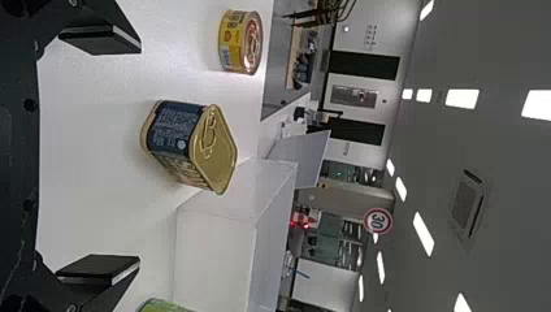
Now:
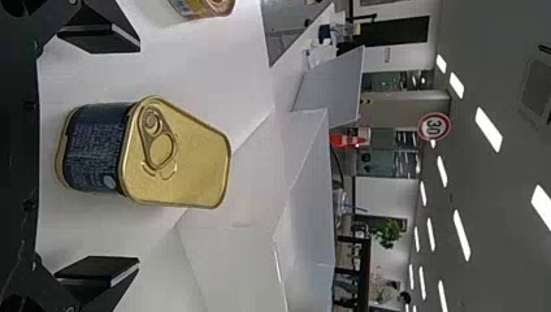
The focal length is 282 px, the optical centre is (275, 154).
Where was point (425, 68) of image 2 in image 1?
[377, 168]
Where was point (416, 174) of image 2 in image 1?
[357, 267]
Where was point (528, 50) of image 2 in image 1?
[457, 171]
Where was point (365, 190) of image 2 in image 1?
[306, 275]
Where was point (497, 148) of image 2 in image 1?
[429, 253]
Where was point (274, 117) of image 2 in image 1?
[255, 160]
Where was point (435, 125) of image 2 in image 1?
[379, 220]
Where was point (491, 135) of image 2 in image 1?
[425, 239]
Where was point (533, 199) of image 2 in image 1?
[455, 306]
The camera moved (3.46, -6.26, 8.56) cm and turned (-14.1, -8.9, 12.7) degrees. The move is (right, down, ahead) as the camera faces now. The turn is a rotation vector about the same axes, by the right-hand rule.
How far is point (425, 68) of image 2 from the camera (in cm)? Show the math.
Match in image 1: (377, 168)
Lens distortion: small
With the camera's turn undone = (377, 168) rotated by (14.1, 8.9, -12.7) degrees = (426, 66)
Parallax in y = 66 − 68 = -2 px, too small to triangulate
Depth ≈ 951.7 cm
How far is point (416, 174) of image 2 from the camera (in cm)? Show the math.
Match in image 1: (357, 267)
Lens distortion: small
With the camera's turn undone = (357, 267) rotated by (14.1, 8.9, -12.7) degrees = (416, 172)
Parallax in y = 172 − 174 = -2 px, too small to triangulate
Depth ≈ 1076.5 cm
